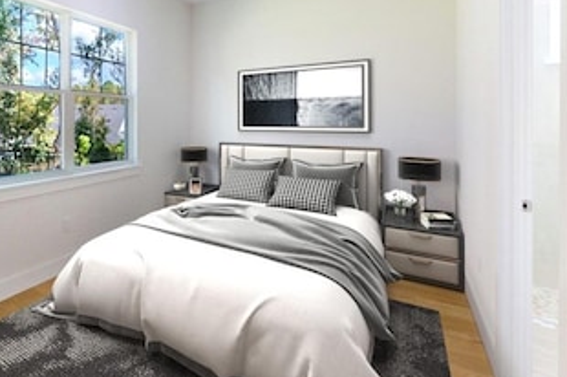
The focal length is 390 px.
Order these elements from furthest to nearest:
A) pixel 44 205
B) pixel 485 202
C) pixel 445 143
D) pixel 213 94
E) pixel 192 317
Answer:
pixel 213 94 > pixel 445 143 > pixel 44 205 > pixel 485 202 > pixel 192 317

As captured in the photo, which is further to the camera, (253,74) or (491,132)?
(253,74)

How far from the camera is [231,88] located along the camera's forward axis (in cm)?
409

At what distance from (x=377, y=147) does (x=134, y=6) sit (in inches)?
103

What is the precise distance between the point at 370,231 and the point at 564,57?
189 centimetres

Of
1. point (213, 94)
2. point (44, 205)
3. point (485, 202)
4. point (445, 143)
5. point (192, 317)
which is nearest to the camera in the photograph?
point (192, 317)

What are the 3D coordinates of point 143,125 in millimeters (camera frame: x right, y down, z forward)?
(-1428, -653, 3686)

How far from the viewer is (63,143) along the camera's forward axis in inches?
116

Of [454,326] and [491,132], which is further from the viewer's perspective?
[454,326]

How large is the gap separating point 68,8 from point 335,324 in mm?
2886

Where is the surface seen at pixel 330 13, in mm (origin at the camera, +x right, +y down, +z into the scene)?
(414, -1692, 3567)

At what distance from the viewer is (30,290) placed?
2.74 metres

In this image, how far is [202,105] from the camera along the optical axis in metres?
4.27

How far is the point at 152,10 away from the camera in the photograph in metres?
3.57

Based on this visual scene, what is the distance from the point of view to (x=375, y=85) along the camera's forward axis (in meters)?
3.55

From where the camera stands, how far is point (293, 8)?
12.1 feet

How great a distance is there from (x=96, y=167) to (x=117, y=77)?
89 cm

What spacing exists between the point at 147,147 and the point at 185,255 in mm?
2008

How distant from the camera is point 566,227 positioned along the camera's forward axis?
1.23 metres

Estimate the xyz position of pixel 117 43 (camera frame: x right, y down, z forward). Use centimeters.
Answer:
(-161, -141, 338)

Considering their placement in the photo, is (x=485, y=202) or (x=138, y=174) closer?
(x=485, y=202)

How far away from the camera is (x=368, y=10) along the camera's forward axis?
3443mm

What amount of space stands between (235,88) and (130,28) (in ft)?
4.07
